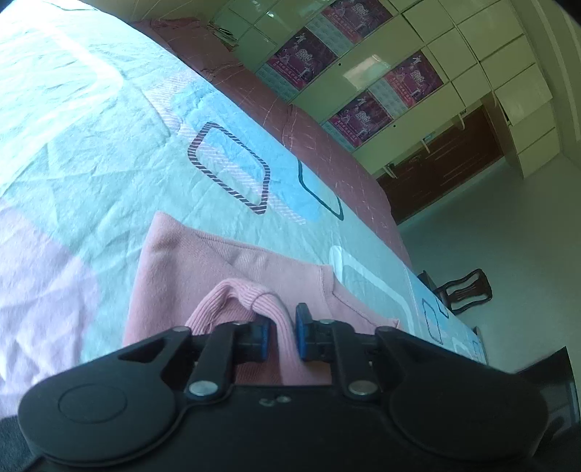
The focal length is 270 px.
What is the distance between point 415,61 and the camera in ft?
5.444

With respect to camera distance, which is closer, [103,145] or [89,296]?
[89,296]

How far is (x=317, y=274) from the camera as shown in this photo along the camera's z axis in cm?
28.8

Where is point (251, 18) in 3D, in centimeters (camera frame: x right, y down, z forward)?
(-26.4, -171.8, 148.8)

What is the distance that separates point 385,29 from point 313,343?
234.5 centimetres

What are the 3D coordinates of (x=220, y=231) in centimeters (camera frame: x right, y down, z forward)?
(-5.5, -1.5, 22.2)

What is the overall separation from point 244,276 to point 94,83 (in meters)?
0.233

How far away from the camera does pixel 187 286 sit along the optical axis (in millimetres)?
167

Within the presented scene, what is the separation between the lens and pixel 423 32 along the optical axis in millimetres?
1457

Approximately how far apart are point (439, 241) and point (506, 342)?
57.40 inches

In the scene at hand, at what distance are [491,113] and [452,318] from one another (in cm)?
273.3

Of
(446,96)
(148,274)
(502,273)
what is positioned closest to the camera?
(148,274)

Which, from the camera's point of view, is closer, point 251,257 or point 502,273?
point 251,257

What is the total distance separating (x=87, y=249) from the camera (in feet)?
0.419

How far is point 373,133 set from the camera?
2186 millimetres

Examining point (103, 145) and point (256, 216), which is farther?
point (256, 216)

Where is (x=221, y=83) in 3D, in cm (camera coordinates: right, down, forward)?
(-29.4, -73.9, 104.2)

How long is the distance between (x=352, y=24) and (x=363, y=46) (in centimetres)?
20.6

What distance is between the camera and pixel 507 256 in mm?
2132

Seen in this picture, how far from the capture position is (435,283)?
268.0 centimetres

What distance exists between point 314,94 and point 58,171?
7.273 ft

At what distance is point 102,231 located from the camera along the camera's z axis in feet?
0.460

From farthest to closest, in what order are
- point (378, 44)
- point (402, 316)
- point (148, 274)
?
point (378, 44), point (402, 316), point (148, 274)
